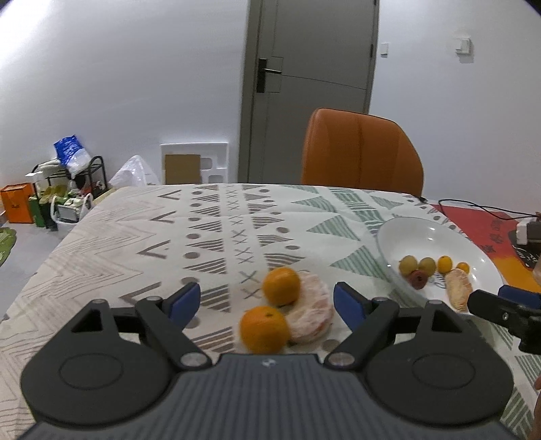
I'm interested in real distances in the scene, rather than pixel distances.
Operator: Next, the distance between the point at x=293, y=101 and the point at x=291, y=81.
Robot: roughly 13.7 cm
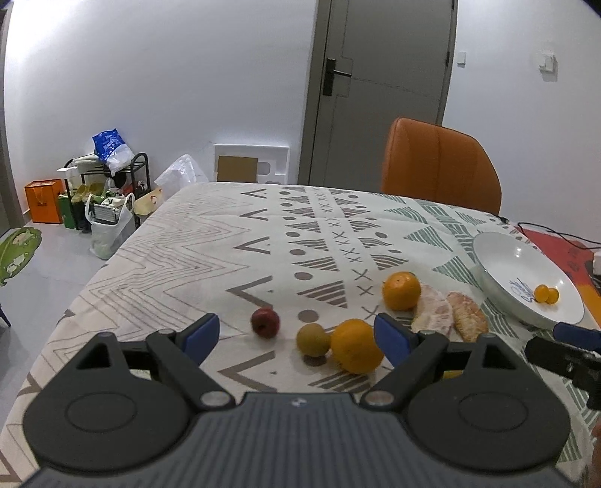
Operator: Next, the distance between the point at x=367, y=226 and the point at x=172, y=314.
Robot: roughly 28.6 cm
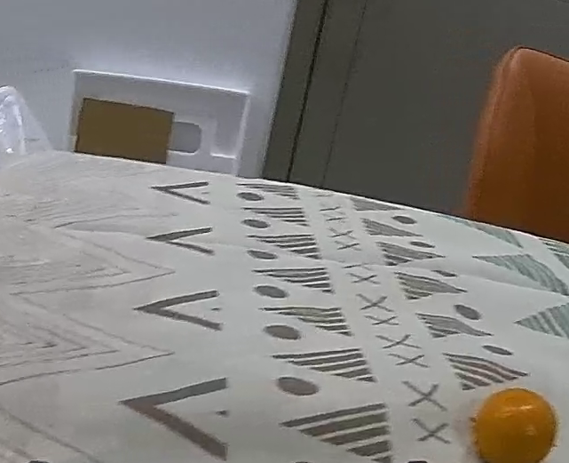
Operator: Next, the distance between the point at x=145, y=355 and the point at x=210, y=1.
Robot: roughly 146.4 cm
